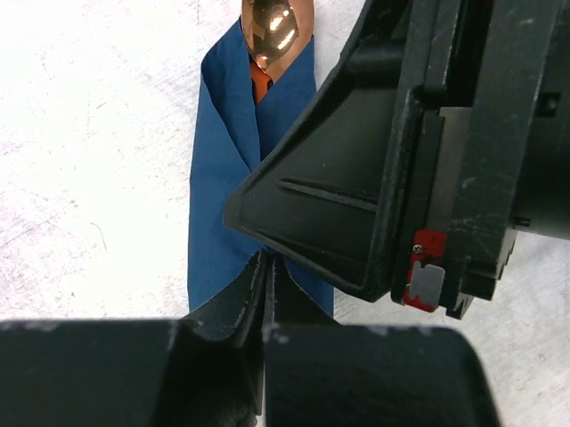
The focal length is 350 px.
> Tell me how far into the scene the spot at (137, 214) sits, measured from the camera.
That's 20.5cm.
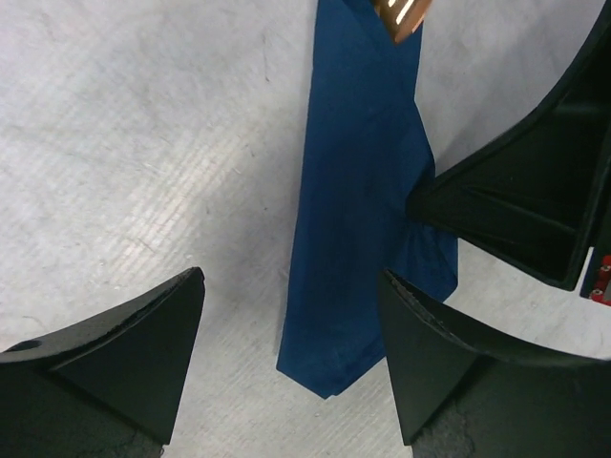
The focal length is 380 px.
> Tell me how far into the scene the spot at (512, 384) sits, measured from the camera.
That's 5.2cm.
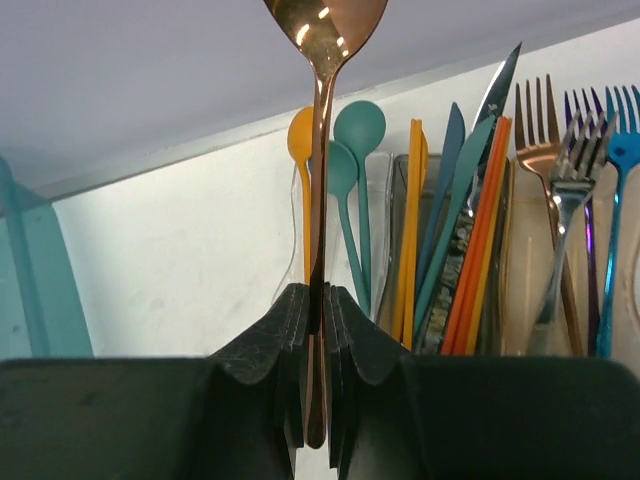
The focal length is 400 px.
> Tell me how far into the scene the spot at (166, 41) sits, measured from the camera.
That's 30.7cm.
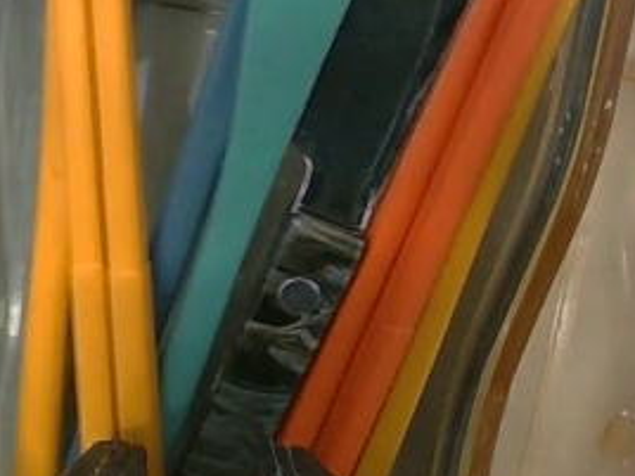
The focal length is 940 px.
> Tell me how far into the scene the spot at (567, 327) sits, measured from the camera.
That's 19.3cm.
